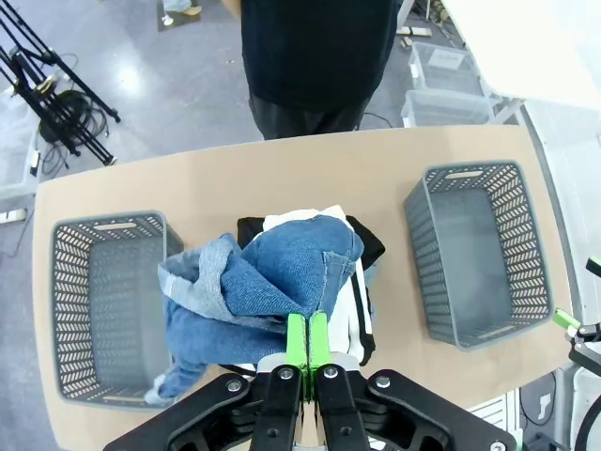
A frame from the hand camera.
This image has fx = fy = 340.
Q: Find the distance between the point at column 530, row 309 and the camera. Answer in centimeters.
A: 53 centimeters.
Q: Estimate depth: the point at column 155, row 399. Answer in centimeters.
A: 44 centimeters.
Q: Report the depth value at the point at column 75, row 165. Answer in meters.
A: 1.55 meters.
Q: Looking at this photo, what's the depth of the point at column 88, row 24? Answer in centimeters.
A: 182 centimeters.
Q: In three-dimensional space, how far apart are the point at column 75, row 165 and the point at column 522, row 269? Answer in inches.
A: 78 inches.
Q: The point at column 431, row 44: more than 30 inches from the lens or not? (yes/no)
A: Yes.
